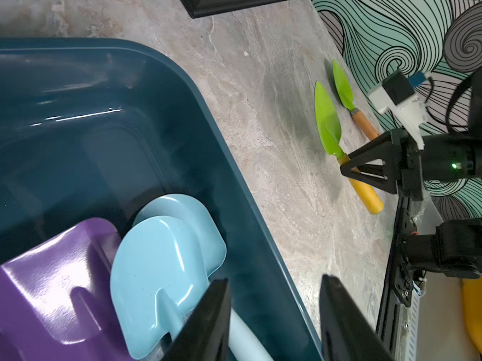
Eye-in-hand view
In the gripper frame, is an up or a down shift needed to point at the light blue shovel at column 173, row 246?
Down.
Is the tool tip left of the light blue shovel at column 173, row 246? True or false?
False.
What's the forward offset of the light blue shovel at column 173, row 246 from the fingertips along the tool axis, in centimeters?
Around 7.5 cm.
